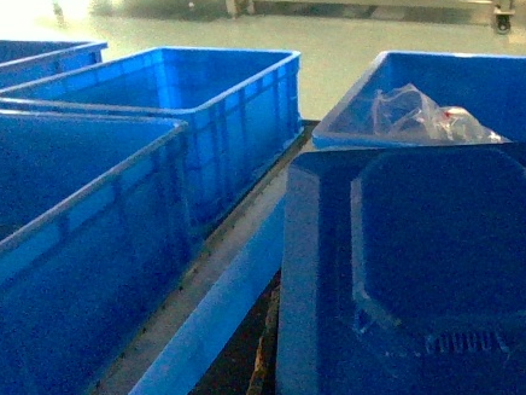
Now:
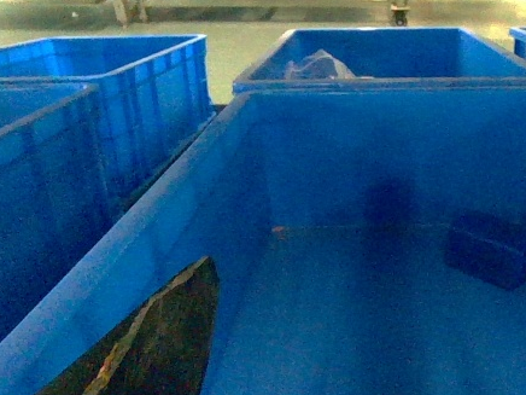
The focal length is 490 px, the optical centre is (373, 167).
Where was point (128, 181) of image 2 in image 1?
[210, 208]
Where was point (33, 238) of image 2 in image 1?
[114, 281]
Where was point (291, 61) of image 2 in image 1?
[380, 89]
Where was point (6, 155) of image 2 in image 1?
[95, 207]
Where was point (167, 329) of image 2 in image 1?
on the gripper
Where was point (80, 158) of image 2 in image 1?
[165, 197]
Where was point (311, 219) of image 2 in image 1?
hidden
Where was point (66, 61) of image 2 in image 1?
[173, 70]
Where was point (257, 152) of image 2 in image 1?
hidden
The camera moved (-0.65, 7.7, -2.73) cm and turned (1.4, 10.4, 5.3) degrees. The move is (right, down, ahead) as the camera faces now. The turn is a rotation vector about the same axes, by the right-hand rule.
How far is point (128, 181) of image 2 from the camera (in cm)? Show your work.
In image 1: (210, 208)
Lens distortion: small
With the camera's turn undone = (210, 208) rotated by (-1.4, -10.4, -5.3) degrees = (109, 244)
Parallax in y = 244 - 181 = 63 px
Pixels from centre = 244 - 167 = 77 px
Depth = (focal length * move down - pixels from centre * move ahead) / parallax = (490 * 7.7 - 77 * (-2.73)) / 63 = (3773 - (-210.21)) / 63 = 3983.21 / 63 = 63.2 cm
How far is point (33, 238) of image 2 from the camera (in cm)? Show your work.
In image 1: (114, 281)
Lens distortion: small
With the camera's turn undone = (114, 281) rotated by (-1.4, -10.4, -5.3) degrees = (-1, 340)
Parallax in y = 340 - 238 = 102 px
Pixels from centre = 340 - 167 = 173 px
Depth = (focal length * move down - pixels from centre * move ahead) / parallax = (490 * 7.7 - 173 * (-2.73)) / 102 = (3773 - (-472.29)) / 102 = 4245.29 / 102 = 41.6 cm
